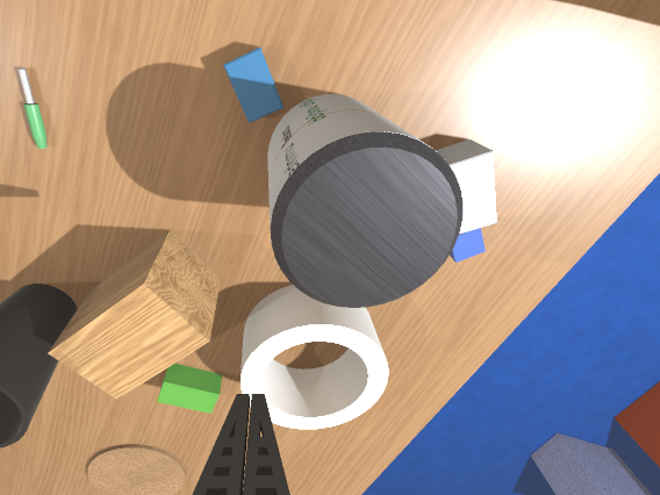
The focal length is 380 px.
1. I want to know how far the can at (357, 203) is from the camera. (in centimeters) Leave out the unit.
13.8
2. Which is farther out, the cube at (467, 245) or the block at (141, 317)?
cube
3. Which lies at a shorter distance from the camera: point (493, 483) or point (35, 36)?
point (35, 36)
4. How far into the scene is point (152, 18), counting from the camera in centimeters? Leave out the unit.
18.9
